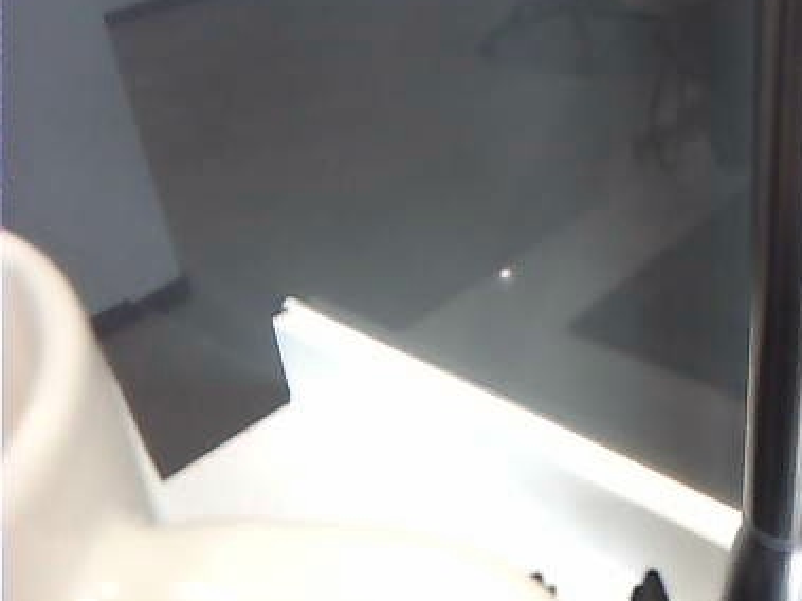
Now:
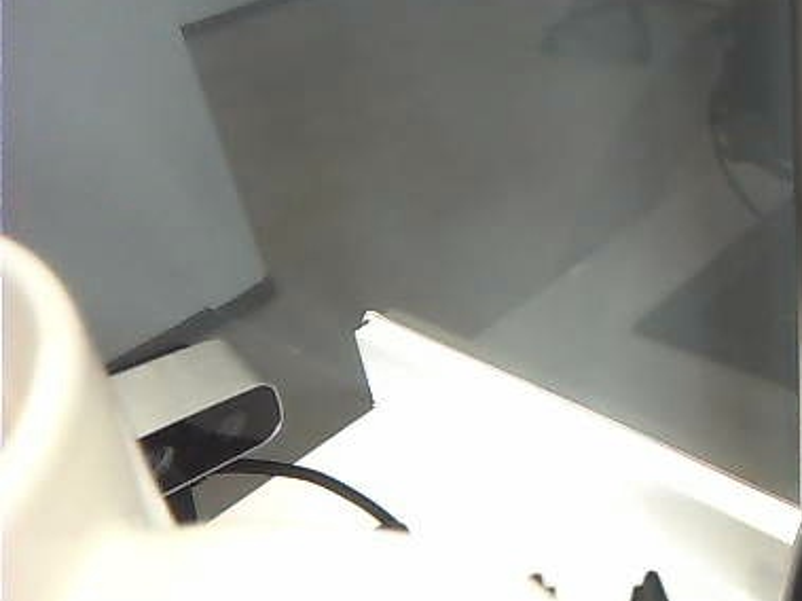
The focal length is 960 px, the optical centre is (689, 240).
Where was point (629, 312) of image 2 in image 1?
[566, 301]
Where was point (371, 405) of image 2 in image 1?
[285, 399]
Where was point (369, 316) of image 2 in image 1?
[288, 303]
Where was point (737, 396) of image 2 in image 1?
[675, 390]
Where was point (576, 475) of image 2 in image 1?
[504, 473]
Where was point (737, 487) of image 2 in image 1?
[672, 486]
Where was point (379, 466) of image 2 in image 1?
[293, 462]
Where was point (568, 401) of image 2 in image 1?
[498, 395]
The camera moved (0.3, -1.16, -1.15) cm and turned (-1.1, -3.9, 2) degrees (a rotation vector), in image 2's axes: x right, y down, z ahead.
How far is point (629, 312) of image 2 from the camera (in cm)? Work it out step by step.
Match in image 1: (566, 301)
Lens distortion: small
Corrected for the turn = (566, 301) rotated by (1.1, 3.9, -2) degrees = (634, 285)
Parallax in y = 285 − 312 = -27 px
Pixels from centre = 285 − 240 = 45 px
Depth = (focal length × move down − pixels from centre × move ahead) ÷ parallax = (960 × (-1.16) − 45 × (-1.15)) ÷ (-27) = (-1113.6 − (-51.75)) ÷ (-27) = -1061.85 ÷ (-27) = 39.3 cm
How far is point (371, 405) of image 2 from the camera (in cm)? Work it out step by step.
Match in image 1: (285, 399)
Lens distortion: small
Corrected for the turn = (285, 399) rotated by (1.1, 3.9, -2) degrees = (366, 389)
Parallax in y = 389 − 405 = -16 px
Pixels from centre = 389 − 240 = 149 px
Depth = (focal length × move down − pixels from centre × move ahead) ÷ parallax = (960 × (-1.16) − 149 × (-1.15)) ÷ (-16) = (-1113.6 − (-171.35)) ÷ (-16) = -942.25 ÷ (-16) = 58.9 cm
